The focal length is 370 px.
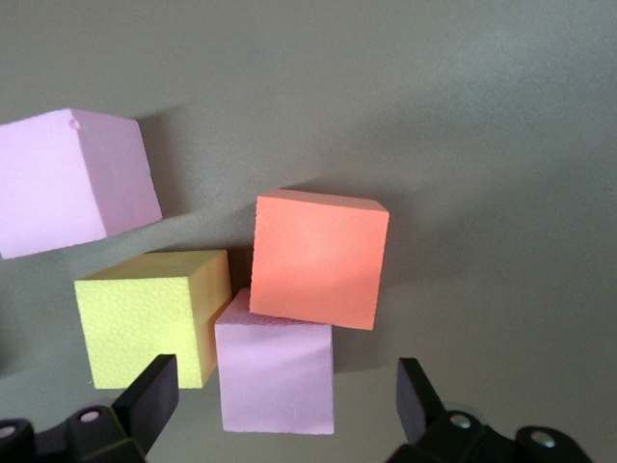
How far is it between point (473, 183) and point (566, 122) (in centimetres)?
6.2

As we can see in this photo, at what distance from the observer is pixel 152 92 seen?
0.750 ft

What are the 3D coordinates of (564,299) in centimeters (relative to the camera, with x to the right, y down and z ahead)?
(16.1, 4.1, 23.6)

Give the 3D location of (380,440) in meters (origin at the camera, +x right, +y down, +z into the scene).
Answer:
(0.049, 0.145, 0.263)

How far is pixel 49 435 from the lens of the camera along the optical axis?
104mm

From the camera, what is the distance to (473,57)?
214mm

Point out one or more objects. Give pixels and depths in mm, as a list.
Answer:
- yellow block (148, 315): 188 mm
- orange block (317, 258): 181 mm

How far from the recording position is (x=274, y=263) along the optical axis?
18.3cm

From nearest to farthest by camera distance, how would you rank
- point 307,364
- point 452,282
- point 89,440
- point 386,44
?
point 89,440 < point 307,364 < point 386,44 < point 452,282

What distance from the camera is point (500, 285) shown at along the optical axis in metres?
0.24

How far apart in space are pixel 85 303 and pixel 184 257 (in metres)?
0.06

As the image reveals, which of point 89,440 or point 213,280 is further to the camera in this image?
point 213,280

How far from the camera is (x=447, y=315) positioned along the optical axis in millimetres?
243

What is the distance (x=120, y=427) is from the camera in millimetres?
100

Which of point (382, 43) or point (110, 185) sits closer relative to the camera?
point (110, 185)

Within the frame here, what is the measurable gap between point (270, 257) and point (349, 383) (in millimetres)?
126

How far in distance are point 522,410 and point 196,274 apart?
233 mm

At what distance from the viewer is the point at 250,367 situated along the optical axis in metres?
0.19
